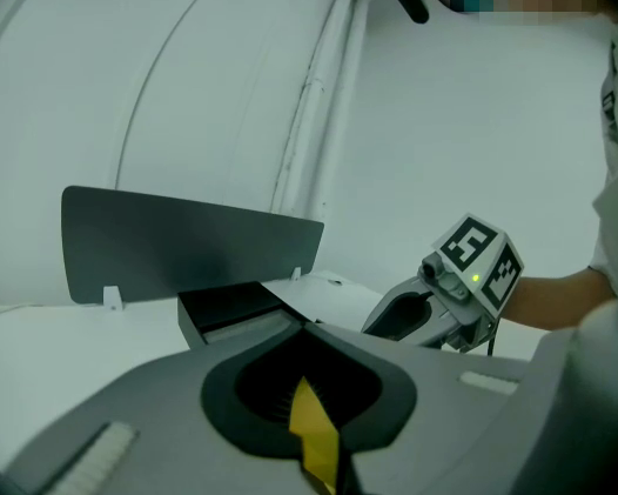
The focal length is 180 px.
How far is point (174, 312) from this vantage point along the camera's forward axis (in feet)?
1.11

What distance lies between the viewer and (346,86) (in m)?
0.69

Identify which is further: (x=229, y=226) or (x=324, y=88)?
(x=324, y=88)

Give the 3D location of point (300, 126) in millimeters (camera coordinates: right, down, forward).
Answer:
(-29, -443, 566)

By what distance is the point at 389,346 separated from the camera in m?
0.07

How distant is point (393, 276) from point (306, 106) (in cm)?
83.8

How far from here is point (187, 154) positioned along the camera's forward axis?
1.262ft

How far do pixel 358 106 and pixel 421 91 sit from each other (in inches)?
14.38

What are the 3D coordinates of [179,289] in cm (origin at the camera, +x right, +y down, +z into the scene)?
(-32.7, 11.2, 38.3)

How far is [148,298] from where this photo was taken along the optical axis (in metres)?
0.32

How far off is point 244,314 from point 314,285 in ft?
1.47

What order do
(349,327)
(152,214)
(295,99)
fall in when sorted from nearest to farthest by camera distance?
(152,214)
(349,327)
(295,99)

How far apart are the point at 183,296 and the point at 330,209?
2.694 ft

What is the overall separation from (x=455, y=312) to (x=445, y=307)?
0.01 m

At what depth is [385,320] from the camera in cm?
21.6

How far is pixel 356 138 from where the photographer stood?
34.18 inches

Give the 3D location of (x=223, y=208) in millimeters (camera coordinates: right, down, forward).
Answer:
(-210, -94, 402)

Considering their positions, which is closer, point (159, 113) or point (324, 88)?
point (159, 113)

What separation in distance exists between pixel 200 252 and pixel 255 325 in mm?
228

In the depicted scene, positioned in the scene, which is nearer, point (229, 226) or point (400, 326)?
point (400, 326)

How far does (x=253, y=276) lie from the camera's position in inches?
22.20

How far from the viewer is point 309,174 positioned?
0.79 meters

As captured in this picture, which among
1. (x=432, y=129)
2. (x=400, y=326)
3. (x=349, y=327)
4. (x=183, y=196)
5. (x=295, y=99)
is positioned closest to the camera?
(x=400, y=326)
